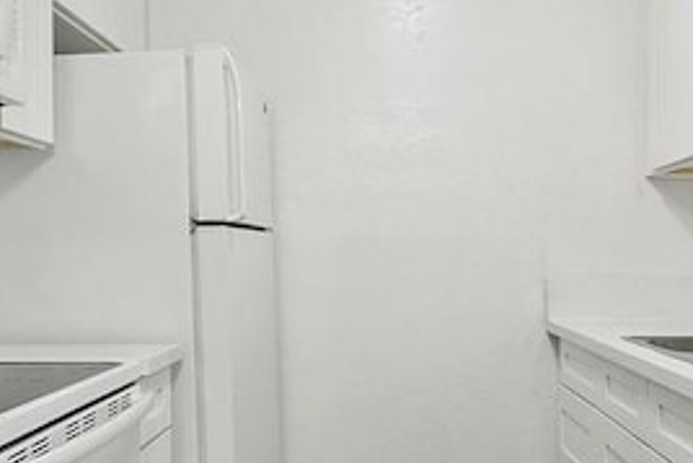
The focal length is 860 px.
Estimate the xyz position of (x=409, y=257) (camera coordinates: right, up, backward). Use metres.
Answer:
(0.22, -0.09, -2.96)

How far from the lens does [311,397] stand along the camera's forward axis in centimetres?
296

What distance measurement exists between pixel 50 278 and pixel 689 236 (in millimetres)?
2021

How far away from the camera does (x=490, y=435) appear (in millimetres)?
2928

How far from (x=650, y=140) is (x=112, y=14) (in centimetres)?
176

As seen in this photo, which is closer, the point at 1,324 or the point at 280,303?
the point at 1,324

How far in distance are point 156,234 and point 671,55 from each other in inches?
64.5

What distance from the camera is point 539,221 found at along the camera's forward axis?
2926 millimetres

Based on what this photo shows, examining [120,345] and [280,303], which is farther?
[280,303]

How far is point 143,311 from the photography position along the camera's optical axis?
225 cm

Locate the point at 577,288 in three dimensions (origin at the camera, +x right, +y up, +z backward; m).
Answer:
(0.79, -0.19, -2.85)

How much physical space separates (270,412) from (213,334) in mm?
536

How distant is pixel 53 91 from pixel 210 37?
89cm

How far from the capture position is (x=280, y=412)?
2.91 meters

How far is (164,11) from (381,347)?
1369 millimetres

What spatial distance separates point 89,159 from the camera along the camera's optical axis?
2262 mm

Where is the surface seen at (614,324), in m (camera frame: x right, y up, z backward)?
(0.87, -0.30, -2.72)

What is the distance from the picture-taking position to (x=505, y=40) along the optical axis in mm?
2954

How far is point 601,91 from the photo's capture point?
9.58 feet

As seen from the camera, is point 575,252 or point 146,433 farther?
point 575,252

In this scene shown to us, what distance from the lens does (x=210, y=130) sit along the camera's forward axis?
7.38ft
